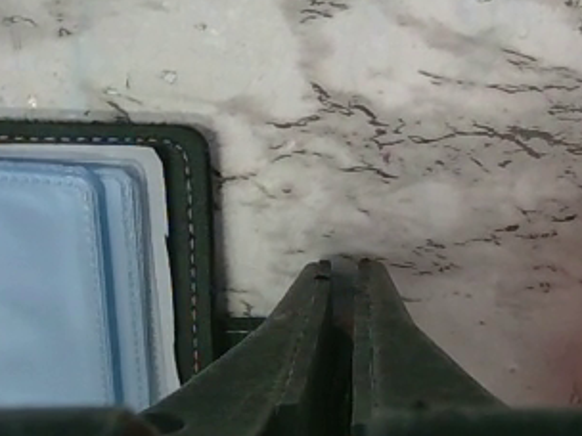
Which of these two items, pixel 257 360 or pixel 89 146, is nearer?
pixel 257 360

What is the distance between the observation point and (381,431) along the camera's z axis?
0.033 m

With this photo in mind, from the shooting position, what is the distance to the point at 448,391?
8.2cm

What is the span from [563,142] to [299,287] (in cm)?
5.6

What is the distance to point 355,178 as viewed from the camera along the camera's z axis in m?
0.145

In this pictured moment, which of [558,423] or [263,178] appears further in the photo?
[263,178]

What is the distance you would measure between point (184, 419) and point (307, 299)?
4.7cm

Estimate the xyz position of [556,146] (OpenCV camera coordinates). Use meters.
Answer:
(0.050, -0.014, 0.137)

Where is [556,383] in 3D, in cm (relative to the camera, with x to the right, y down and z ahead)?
(5.6, 3.5, 15.3)

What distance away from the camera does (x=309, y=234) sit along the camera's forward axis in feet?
0.495

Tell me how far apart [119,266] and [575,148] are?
0.298ft

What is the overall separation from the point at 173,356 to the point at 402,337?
6.9 cm

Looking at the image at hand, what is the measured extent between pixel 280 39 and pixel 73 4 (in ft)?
0.128

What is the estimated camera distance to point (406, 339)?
3.97 inches

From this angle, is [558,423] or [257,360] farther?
[257,360]

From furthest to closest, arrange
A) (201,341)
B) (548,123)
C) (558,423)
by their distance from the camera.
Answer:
(201,341), (548,123), (558,423)

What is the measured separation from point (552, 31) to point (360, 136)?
0.132 ft

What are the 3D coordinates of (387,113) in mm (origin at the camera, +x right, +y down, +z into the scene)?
(18, -20, 140)

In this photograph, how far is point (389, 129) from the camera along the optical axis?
0.462 feet

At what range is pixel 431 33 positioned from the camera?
13.4 centimetres

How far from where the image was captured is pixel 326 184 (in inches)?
5.77

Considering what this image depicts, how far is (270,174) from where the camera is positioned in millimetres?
148

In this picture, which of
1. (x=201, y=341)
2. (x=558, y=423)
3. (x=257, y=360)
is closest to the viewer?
(x=558, y=423)
